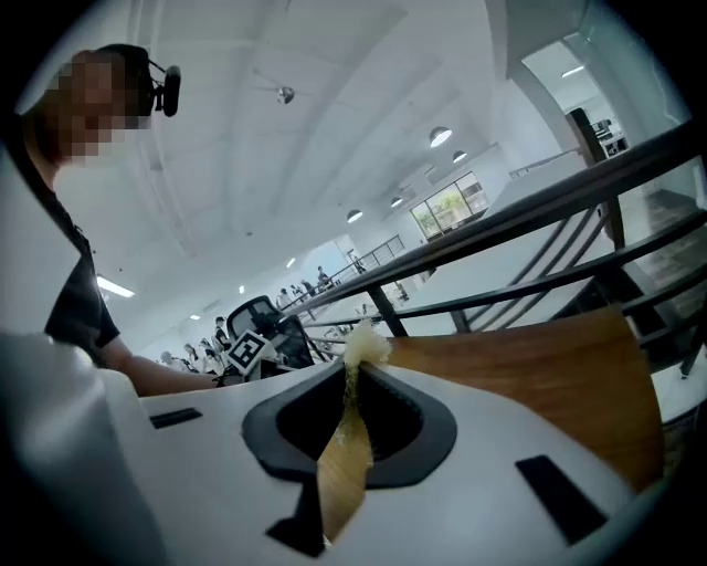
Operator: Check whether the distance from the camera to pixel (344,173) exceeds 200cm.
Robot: Yes.
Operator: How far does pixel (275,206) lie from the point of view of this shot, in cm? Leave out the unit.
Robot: 414.0
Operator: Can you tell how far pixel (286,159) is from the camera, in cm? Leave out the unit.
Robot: 290.1
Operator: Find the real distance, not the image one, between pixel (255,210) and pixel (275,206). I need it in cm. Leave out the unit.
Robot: 57.9
